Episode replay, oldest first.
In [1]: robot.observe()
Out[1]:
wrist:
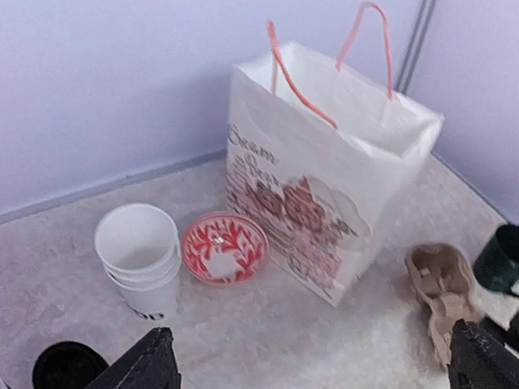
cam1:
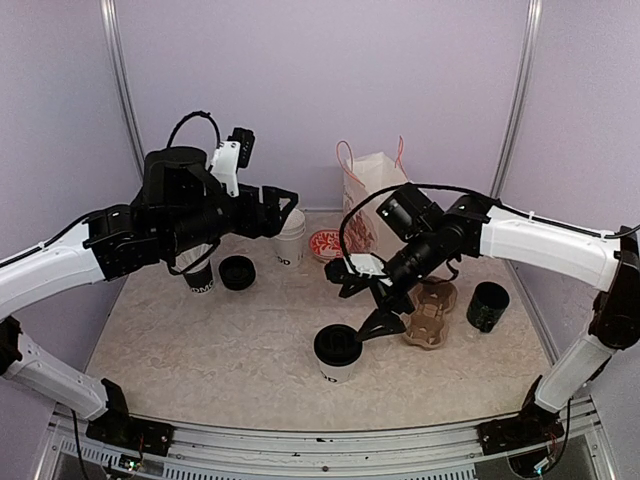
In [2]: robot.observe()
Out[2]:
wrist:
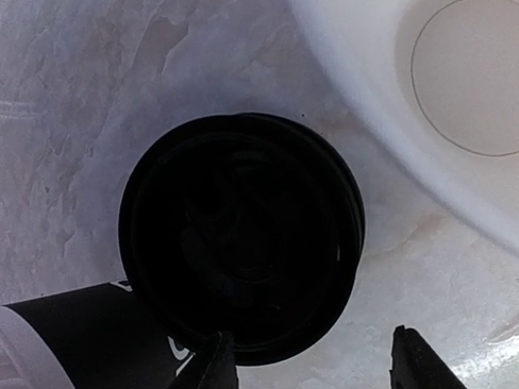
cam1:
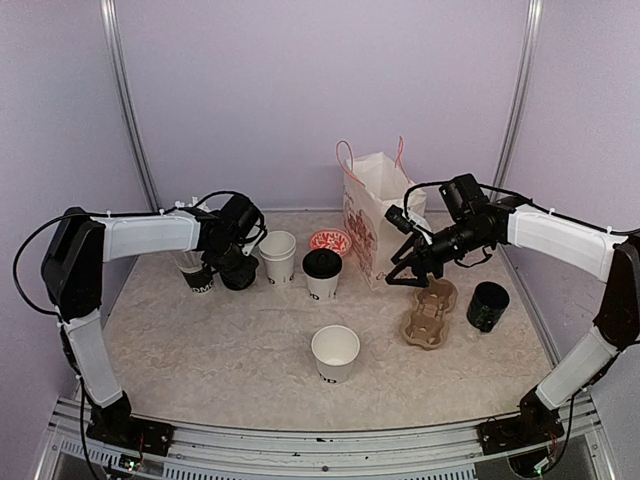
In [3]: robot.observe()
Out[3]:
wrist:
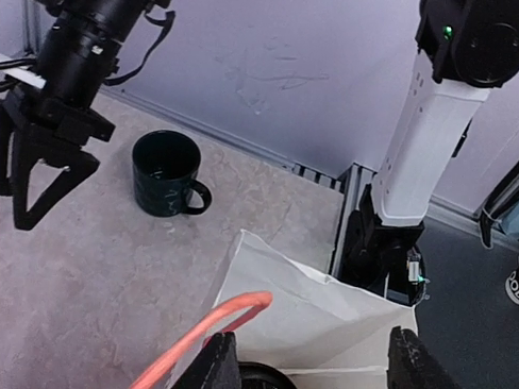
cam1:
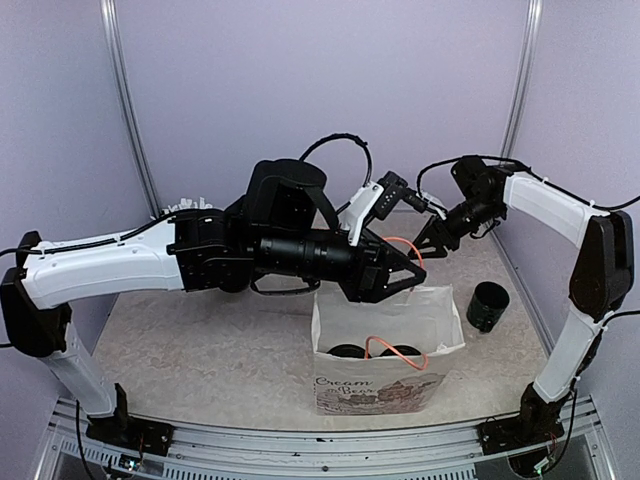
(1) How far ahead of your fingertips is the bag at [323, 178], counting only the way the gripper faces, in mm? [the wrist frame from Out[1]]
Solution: 267 millimeters
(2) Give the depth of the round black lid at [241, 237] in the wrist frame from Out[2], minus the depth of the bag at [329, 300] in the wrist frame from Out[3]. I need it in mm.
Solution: -68 millimeters
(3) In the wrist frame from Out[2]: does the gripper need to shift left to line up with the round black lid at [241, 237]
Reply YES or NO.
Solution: YES
